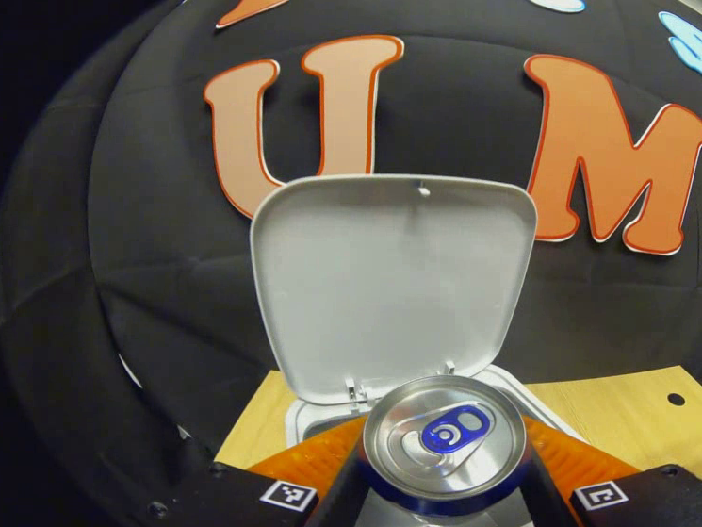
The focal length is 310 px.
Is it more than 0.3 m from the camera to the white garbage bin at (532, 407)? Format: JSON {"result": false}
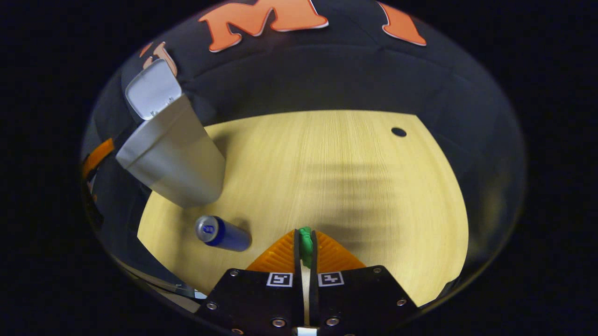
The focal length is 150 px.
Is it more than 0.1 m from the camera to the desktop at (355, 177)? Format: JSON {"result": true}
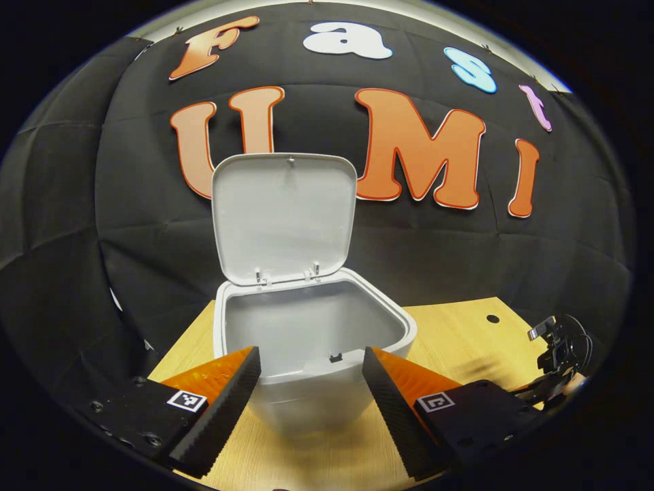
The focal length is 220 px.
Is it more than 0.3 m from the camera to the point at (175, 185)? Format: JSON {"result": true}
